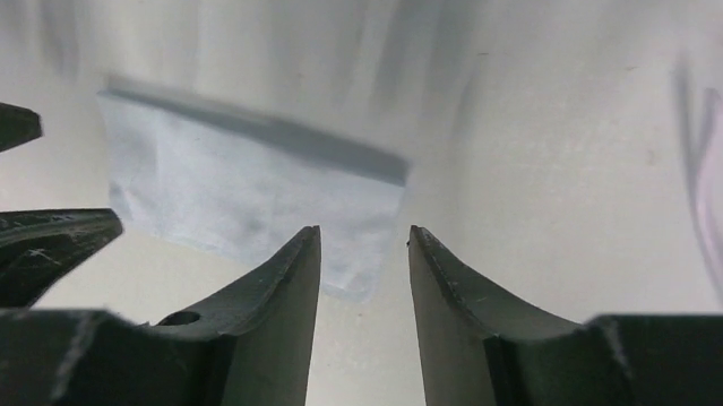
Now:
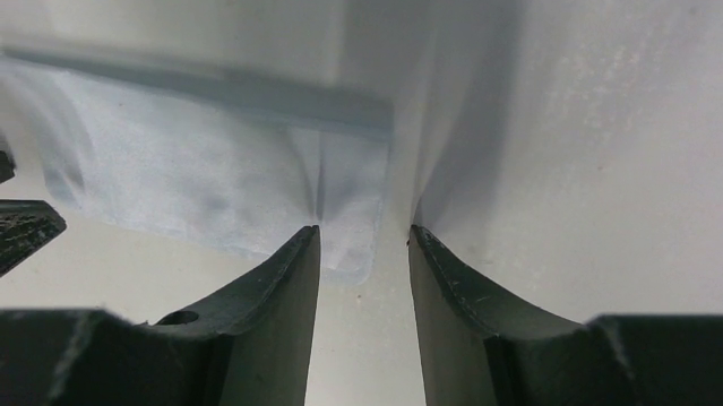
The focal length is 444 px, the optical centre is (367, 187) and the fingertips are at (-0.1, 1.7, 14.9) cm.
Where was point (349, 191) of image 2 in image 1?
[364, 224]
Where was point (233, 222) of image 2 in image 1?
[266, 242]
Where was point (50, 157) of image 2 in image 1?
[117, 175]
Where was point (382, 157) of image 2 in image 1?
[396, 200]
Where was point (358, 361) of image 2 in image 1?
[354, 377]
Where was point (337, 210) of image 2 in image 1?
[352, 239]
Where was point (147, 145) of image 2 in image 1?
[208, 173]
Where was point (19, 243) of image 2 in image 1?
[86, 248]
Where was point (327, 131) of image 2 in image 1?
[355, 175]
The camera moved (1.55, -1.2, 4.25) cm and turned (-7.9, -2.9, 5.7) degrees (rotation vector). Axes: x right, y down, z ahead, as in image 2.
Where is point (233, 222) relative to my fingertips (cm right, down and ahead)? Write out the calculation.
Match in image 1: (266, 242)
Lens distortion: small
Corrected for the turn = (266, 242) rotated by (7.9, 2.9, -5.7) degrees = (293, 189)
Disparity in x = 293 - 233 = 60 px
Pixels from centre = 293 - 367 = -74 px
Depth = (focal length · move right - pixels from centre · move ahead) / disparity = (444 · 1.55 - (-74) · 4.25) / 60 = (688.2 - (-314.5)) / 60 = 1002.7 / 60 = 16.7 cm
Right of the camera = (x - centre x) · depth / focal length = (233 - 367) · 16.7 / 444 = -5.0 cm
Down from the camera = (y - centre y) · depth / focal length = (222 - 187) · 16.7 / 444 = 1.3 cm
From the fingertips = (right, down, depth) - fingertips = (-5.0, 1.3, 16.7) - (-0.1, 1.7, 14.9) = (-4.9, -0.4, 1.8) cm
If I closed now, would that point be between the fingertips? maybe
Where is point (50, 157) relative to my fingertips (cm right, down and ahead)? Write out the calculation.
Match in image 1: (117, 175)
Lens distortion: small
Corrected for the turn = (117, 175) rotated by (7.9, 2.9, -5.7) degrees = (141, 138)
Disparity in x = 141 - 50 = 91 px
Pixels from centre = 141 - 367 = -226 px
Depth = (focal length · move right - pixels from centre · move ahead) / disparity = (444 · 1.55 - (-226) · 4.25) / 91 = (688.2 - (-960.5)) / 91 = 1648.7 / 91 = 18.1 cm
Right of the camera ≈ -13.1 cm
Down from the camera ≈ -1.2 cm
From the fingertips = (right, down, depth) - fingertips = (-13.1, -1.2, 18.1) - (-0.1, 1.7, 14.9) = (-13.0, -2.9, 3.2) cm
If I closed now, would that point be between the fingertips? no
